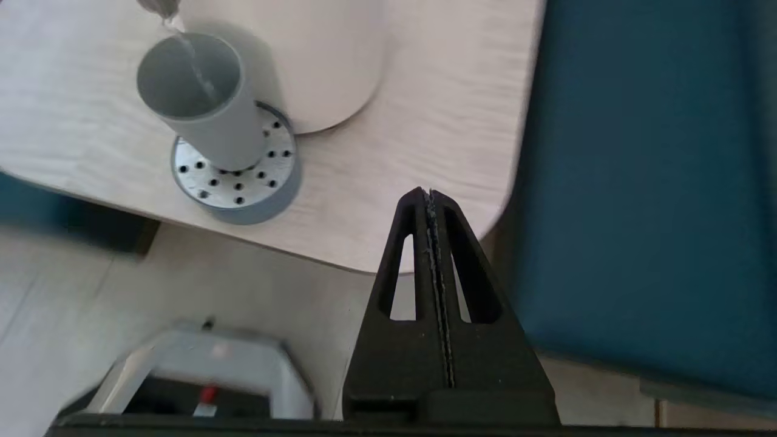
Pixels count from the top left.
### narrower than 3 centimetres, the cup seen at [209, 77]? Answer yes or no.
no

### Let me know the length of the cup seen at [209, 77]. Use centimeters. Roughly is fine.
11

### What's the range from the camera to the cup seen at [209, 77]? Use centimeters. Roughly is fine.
31

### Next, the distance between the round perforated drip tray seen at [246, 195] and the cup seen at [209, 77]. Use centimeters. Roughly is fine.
11

